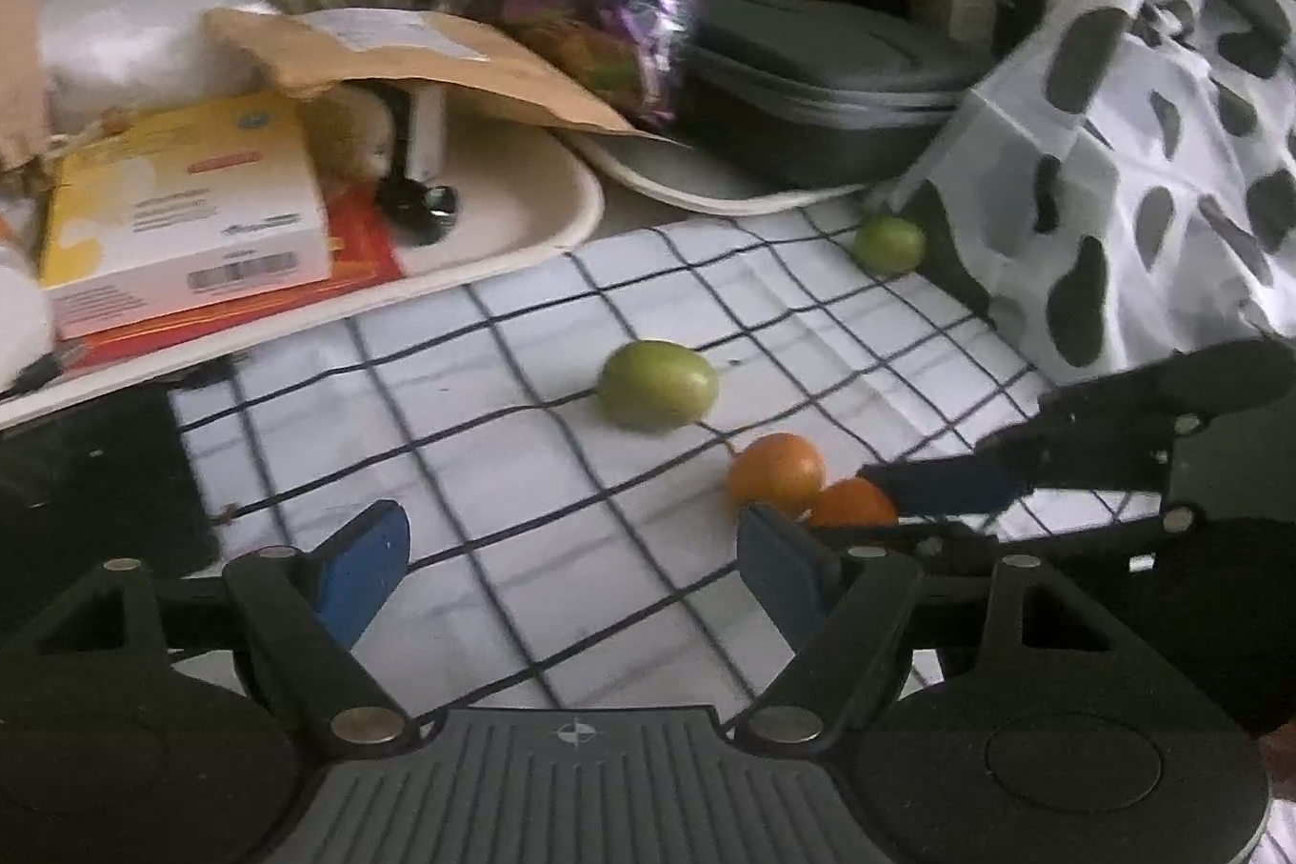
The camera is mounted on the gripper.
### Before grasping, the arm should get the spotted bag near (1132, 192) into the image centre. Should the camera yaw left or right?
right

### Which side of the photo is the spotted bag near (1132, 192) on, left or right?
right

